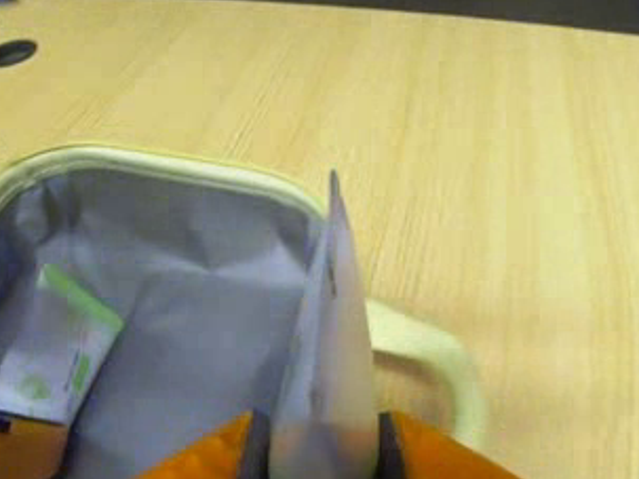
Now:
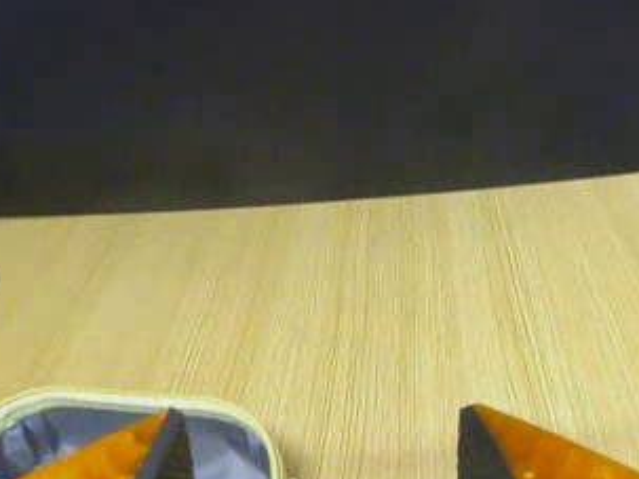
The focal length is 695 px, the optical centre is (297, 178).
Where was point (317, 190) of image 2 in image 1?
out of view
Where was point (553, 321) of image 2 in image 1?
[630, 161]
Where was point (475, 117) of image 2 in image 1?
out of view
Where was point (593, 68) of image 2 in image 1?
out of view
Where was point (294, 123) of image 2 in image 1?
out of view
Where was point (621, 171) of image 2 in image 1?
out of view
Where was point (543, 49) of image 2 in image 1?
out of view
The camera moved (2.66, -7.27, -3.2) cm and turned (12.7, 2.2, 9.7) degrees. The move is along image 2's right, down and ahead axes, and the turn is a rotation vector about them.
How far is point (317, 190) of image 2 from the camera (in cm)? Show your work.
Same point in image 1: out of view, so can't triangulate
Depth by eye: about 67.3 cm
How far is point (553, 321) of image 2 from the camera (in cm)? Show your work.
Same point in image 1: (630, 161)
Lens distortion: too large to triangulate
Depth by eye: about 48.1 cm
